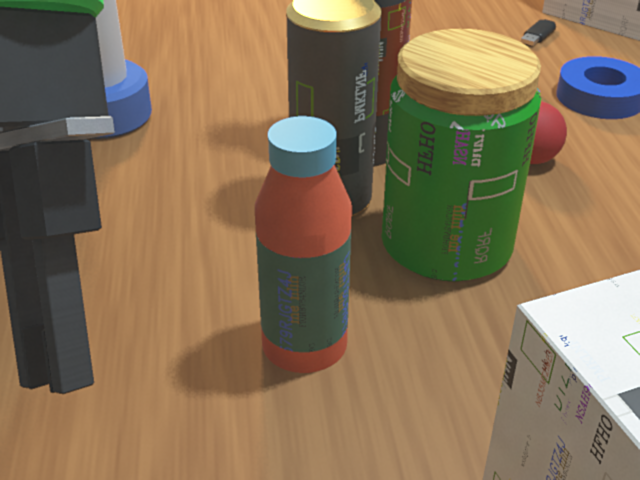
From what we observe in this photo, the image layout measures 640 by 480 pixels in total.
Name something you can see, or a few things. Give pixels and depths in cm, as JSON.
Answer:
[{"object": "bottle", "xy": [303, 248], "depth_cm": 38.3}, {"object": "USB stick", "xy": [538, 32], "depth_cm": 73.7}]

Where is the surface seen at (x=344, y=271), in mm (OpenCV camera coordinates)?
(12, 15, 407)

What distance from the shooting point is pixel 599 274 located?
495 millimetres

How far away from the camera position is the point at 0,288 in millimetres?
484

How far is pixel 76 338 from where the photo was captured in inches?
12.17

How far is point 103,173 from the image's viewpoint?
57.8cm

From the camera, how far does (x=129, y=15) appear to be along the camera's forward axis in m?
0.79

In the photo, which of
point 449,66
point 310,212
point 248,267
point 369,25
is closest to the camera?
point 310,212

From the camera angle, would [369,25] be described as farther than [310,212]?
Yes

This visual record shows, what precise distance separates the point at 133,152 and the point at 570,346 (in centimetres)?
42.8

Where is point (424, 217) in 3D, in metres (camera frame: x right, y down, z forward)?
(0.057, -0.012, 0.461)

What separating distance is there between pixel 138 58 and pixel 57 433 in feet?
1.31

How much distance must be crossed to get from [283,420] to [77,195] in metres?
0.17

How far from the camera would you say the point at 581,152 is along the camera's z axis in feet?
1.97

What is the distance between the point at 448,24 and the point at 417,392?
0.45 metres

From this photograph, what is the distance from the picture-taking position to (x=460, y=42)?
45.3cm

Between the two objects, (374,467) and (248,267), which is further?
(248,267)

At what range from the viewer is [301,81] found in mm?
479
